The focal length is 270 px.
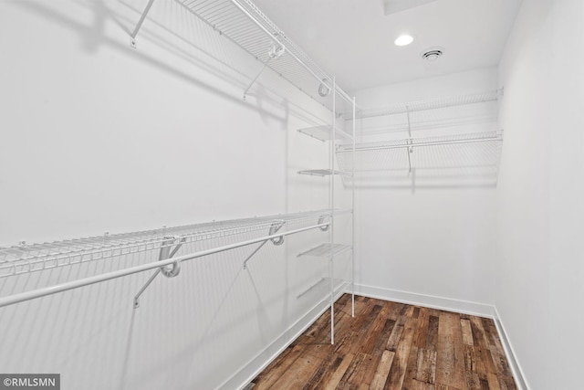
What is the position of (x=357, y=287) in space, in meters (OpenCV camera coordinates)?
(0.74, 1.04, 3.10)

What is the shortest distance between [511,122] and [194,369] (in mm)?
2481

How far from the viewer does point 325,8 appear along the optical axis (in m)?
1.64

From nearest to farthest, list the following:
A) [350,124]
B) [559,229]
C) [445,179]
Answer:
[559,229]
[445,179]
[350,124]

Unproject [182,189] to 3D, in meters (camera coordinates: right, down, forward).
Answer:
(-0.50, -0.03, 1.27)

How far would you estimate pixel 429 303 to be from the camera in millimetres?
2730

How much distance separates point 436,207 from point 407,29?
5.33ft

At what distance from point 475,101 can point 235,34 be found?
2263mm

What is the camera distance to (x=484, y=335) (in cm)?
217

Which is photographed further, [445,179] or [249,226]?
[445,179]

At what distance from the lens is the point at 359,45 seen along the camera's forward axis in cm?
208

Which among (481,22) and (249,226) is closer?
(249,226)

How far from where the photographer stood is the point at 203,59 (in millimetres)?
1378

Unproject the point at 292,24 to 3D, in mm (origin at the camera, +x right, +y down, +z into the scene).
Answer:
(3, -1122, 1799)

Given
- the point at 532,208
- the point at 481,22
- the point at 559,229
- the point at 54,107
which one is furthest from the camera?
the point at 481,22

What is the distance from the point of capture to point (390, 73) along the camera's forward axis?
262 cm

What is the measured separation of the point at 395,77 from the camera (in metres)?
2.71

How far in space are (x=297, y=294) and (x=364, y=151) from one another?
1.70 metres

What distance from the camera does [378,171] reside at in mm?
2967

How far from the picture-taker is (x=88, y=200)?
93cm

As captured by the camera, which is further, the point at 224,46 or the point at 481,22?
the point at 481,22

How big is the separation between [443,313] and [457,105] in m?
1.98

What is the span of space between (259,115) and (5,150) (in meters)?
1.24
